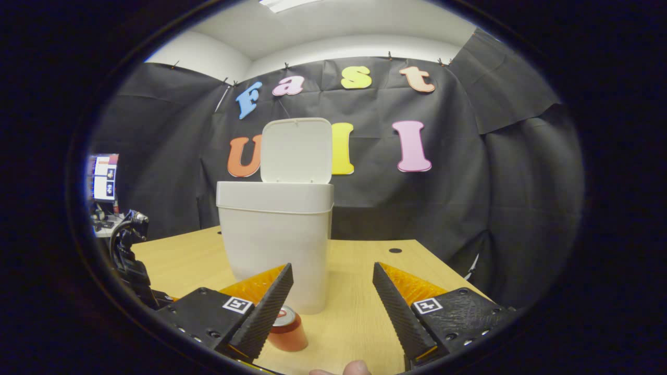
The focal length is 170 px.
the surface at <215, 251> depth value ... 49 cm.
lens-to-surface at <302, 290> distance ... 24 cm.
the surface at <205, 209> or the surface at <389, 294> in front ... The surface at <389, 294>.
